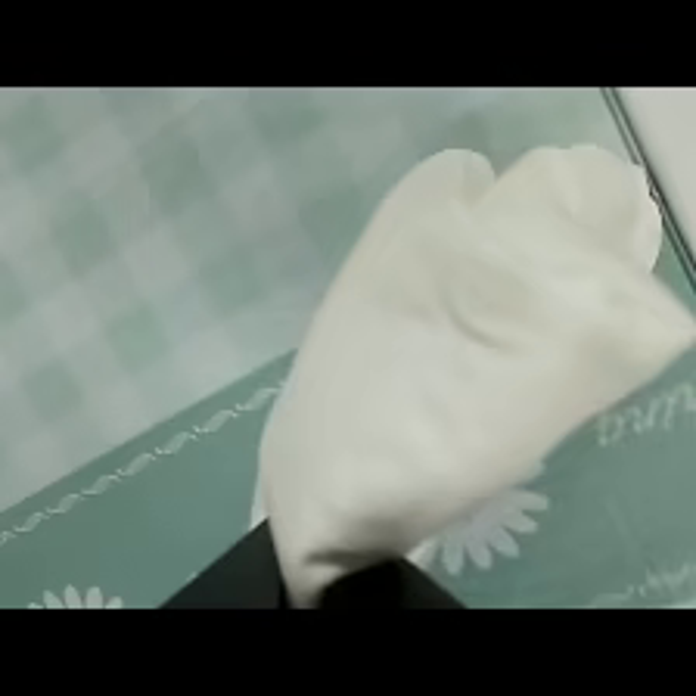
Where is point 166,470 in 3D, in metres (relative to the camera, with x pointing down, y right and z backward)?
(0.063, -0.101, -0.530)

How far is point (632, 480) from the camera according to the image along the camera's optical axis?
447mm

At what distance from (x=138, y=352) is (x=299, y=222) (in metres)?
0.152

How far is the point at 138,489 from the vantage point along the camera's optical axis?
539 millimetres

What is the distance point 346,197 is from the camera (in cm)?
45.7

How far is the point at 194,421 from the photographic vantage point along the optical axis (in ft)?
1.701

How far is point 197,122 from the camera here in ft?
1.552

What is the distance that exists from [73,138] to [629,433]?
1.366 feet

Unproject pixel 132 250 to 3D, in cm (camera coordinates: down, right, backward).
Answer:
(-9.6, -11.9, -50.0)

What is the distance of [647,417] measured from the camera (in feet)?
1.432

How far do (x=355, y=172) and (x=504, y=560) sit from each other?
275 mm

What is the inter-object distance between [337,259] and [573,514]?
0.226m

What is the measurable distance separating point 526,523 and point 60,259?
0.373 m

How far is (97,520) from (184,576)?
8.0 centimetres

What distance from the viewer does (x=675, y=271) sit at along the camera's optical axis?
0.415 meters

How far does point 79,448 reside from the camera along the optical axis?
54.5cm

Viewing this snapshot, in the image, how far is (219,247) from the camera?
487 millimetres

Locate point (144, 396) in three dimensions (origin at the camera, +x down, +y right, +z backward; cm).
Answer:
(0.7, -11.6, -52.4)
